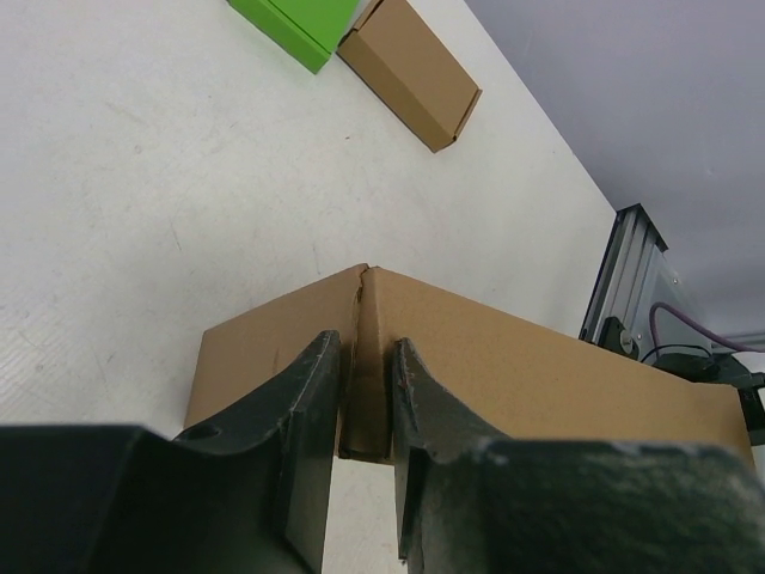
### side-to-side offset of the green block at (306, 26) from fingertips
Left 5.6 centimeters

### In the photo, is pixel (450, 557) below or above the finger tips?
Below

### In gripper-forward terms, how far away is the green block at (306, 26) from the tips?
30.0 centimeters

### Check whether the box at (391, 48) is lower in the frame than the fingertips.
No

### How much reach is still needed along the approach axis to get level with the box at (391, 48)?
33.8 centimeters

